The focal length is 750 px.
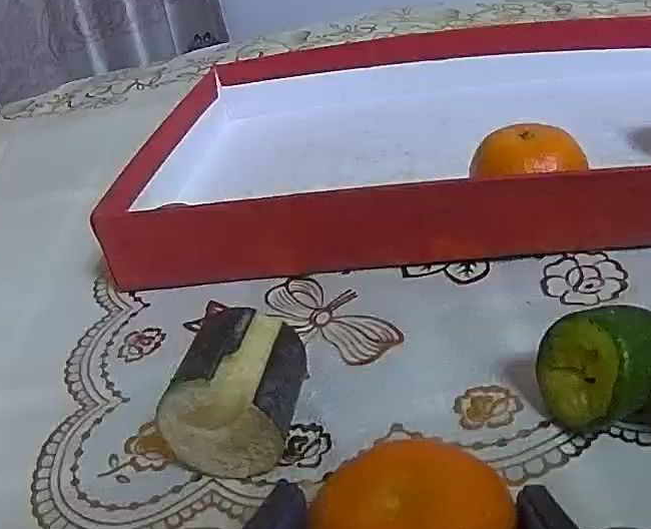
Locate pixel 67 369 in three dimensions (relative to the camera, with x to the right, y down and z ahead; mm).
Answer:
(-93, 36, 256)

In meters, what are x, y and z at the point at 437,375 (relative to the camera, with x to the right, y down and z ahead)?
(0.033, 0.032, 0.217)

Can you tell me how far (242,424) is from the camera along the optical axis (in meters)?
0.185

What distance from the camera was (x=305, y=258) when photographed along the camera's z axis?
0.271 m

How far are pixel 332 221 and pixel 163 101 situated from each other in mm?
288

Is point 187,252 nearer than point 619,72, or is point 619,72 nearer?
point 187,252

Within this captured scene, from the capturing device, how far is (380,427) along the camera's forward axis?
0.664ft

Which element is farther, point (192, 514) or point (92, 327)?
point (92, 327)

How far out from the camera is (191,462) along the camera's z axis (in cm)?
19.7

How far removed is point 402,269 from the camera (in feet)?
0.880

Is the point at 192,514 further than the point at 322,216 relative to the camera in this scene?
No

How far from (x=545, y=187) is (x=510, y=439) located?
91mm

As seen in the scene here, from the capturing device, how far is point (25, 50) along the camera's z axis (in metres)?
0.922

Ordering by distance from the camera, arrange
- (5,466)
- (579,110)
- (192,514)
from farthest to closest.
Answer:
1. (579,110)
2. (5,466)
3. (192,514)

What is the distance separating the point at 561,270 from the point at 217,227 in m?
0.122

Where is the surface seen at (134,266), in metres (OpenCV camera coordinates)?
(-0.074, 0.000, 0.283)

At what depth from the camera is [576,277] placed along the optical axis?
9.71 inches

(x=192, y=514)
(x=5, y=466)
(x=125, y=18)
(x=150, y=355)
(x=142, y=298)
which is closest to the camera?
(x=192, y=514)

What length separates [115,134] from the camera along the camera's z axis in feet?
1.520

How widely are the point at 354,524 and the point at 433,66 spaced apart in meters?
0.321

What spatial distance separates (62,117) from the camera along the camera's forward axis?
52.4 centimetres

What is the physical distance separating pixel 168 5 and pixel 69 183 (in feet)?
3.175

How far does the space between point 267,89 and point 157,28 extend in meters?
0.918
